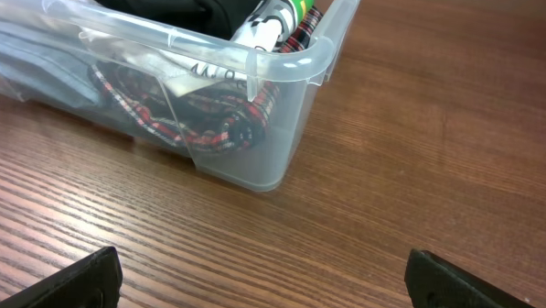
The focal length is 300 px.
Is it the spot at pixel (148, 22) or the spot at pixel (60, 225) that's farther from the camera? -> the spot at pixel (60, 225)
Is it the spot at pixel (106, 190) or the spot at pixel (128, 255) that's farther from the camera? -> the spot at pixel (106, 190)
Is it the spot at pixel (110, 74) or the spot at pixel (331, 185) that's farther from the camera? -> the spot at pixel (331, 185)
